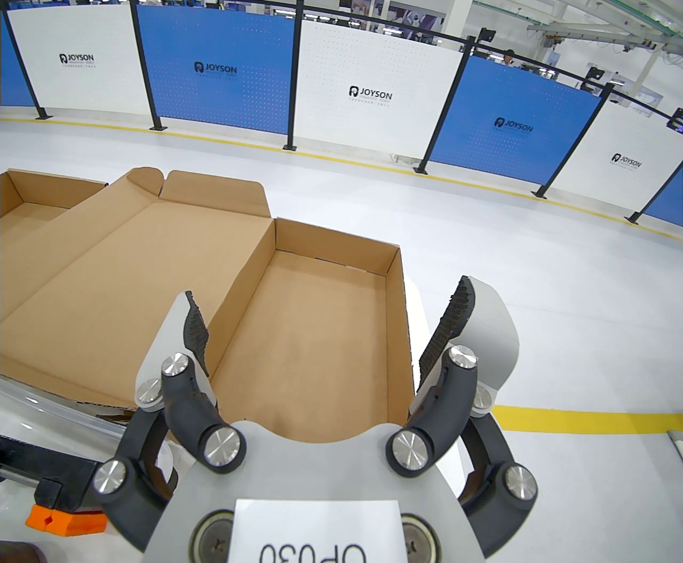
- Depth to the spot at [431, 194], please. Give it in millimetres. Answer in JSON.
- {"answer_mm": 2008}
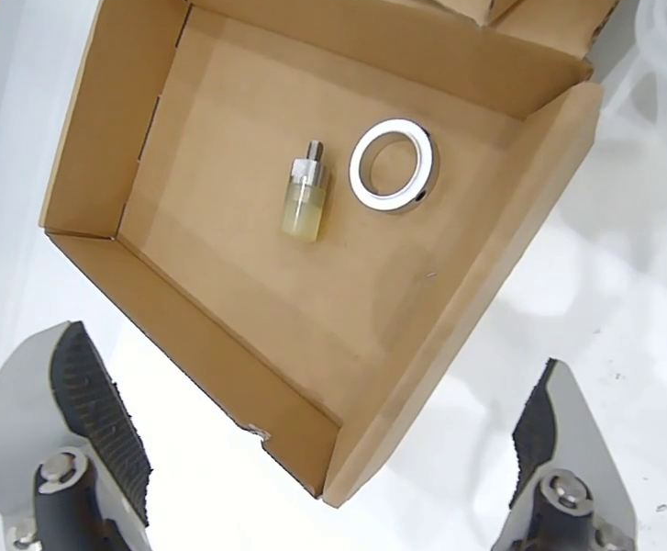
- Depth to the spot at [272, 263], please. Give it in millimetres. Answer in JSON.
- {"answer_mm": 309}
